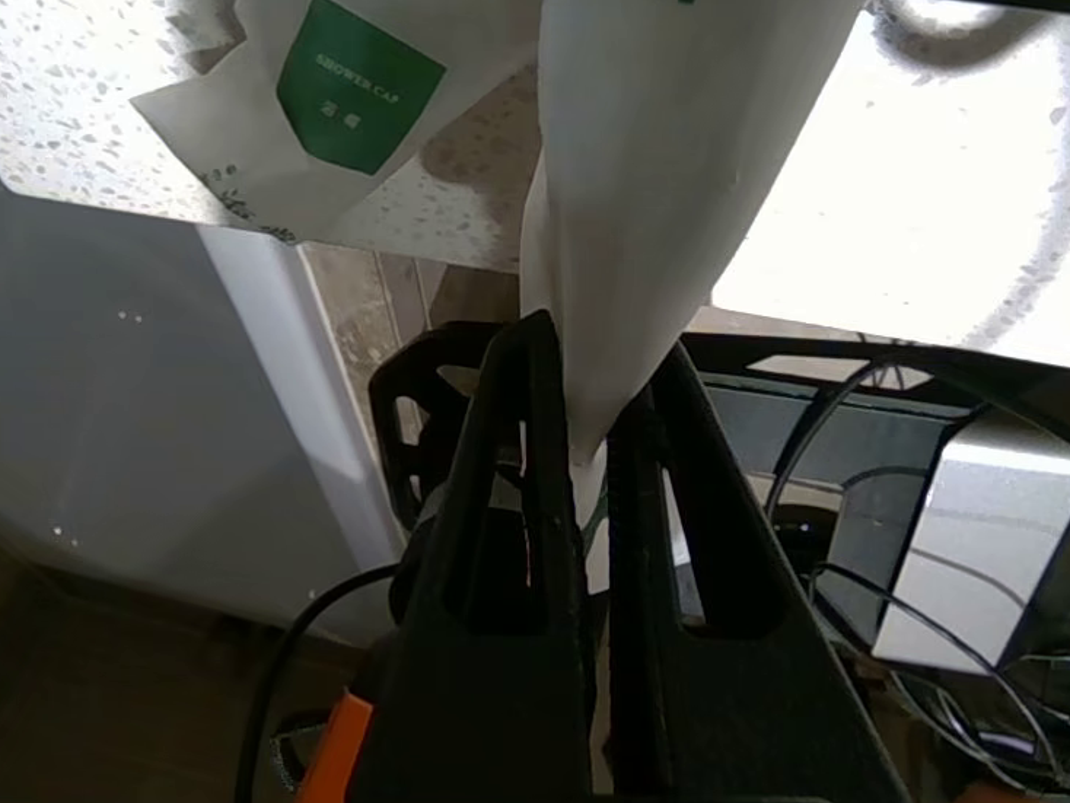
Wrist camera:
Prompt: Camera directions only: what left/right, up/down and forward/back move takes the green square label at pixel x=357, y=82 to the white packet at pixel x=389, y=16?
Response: 0.3 inches to the right, 0.4 inches up, 0.2 inches back

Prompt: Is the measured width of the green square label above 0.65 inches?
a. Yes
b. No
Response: a. Yes

